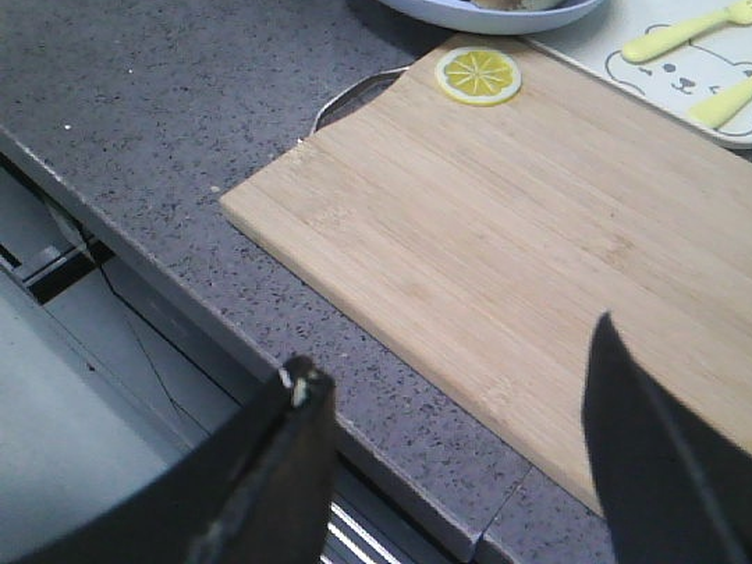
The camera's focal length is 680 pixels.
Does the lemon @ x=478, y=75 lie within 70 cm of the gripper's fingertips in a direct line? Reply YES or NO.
YES
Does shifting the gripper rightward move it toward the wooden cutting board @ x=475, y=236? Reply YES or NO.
YES
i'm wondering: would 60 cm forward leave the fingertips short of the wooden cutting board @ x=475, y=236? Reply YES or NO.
NO
